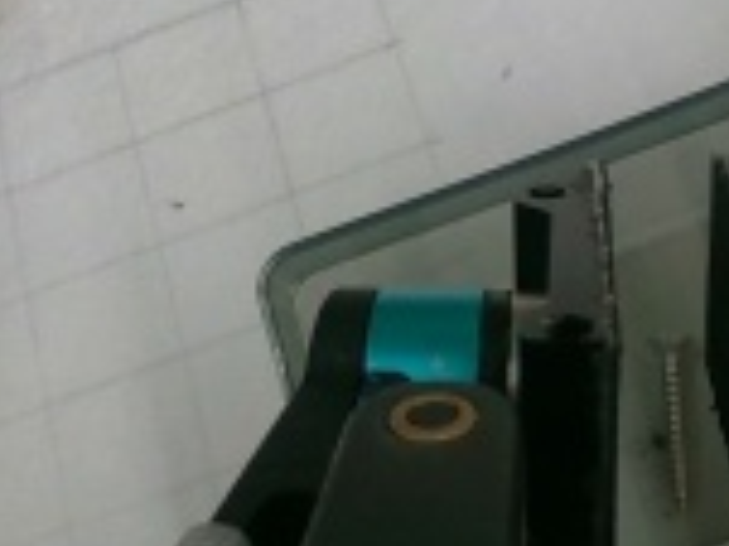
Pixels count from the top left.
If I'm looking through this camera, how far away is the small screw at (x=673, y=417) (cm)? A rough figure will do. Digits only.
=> 15
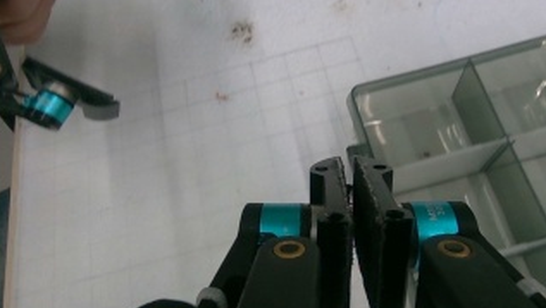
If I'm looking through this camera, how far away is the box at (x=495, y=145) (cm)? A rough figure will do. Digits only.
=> 17
